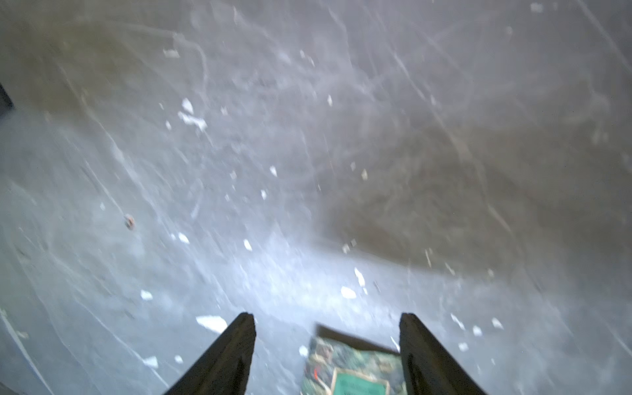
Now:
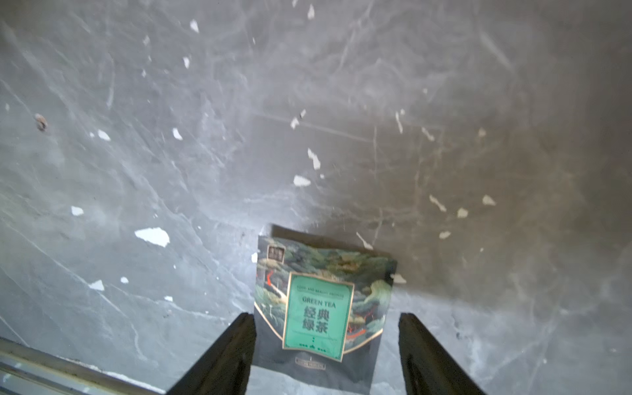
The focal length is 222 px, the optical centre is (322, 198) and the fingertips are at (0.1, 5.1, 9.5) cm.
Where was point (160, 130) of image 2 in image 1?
[233, 240]
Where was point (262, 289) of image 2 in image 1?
[308, 381]
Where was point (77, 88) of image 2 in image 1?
[168, 200]
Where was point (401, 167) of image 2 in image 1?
[429, 290]
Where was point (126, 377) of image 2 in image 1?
out of view
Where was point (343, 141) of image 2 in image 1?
[384, 266]
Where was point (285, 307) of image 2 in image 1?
out of view
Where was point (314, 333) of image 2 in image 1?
out of view
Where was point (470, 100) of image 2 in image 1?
[481, 249]
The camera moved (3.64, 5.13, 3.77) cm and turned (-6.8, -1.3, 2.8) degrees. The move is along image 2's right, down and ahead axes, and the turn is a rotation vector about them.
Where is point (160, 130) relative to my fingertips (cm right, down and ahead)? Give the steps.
Same point in image 1: (233, 240)
Lens distortion: small, but non-square pixels can throw off triangulation
Estimated depth ≈ 13.6 cm
Right of the camera ≈ -10.0 cm
Down from the camera ≈ -3.9 cm
From the fingertips = (right, down, depth) − fingertips = (-10.0, -3.9, 13.6) − (0.1, 5.1, 9.5) = (-10.1, -9.0, 4.1) cm
Would the fingertips close on that exact spot? no
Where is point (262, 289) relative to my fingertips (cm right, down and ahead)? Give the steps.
Same point in image 1: (308, 381)
Lens distortion: small
Corrected for the turn = (308, 381) rotated by (6.8, 1.3, -2.8) degrees = (322, 341)
Shift in x = 322 − 262 = 60 px
Pixels from centre = 322 − 322 = 0 px
Depth = (focal length × move right − pixels from centre × move ahead) / shift = (222 × 3.64 − 0 × 3.77) / 60 = (808.08 − 0) / 60 = 808.08 / 60 = 13.5 cm
Right of the camera ≈ -3.7 cm
Down from the camera ≈ 5.2 cm
From the fingertips = (right, down, depth) − fingertips = (-3.7, 5.2, 13.5) − (0.1, 5.1, 9.5) = (-3.8, 0.1, 4.0) cm
Would the fingertips close on that exact spot? no
